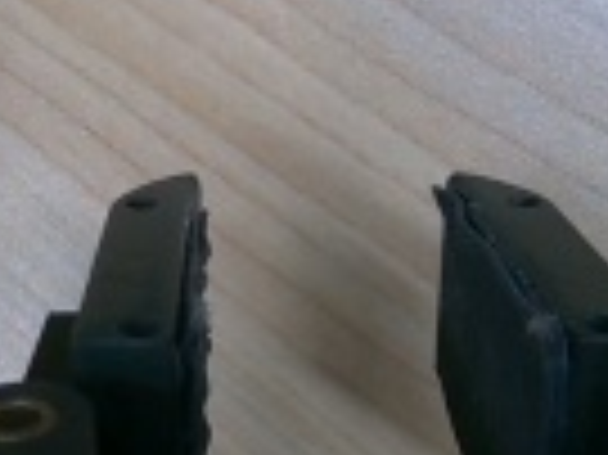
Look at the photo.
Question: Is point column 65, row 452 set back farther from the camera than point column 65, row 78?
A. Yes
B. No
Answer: B

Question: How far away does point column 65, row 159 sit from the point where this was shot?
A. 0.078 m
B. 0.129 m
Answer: B

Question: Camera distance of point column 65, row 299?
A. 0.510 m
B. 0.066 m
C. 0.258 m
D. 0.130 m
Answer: D

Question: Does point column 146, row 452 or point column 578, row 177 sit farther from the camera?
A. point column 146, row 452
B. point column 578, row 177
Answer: B

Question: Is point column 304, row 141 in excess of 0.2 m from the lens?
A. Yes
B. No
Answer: B

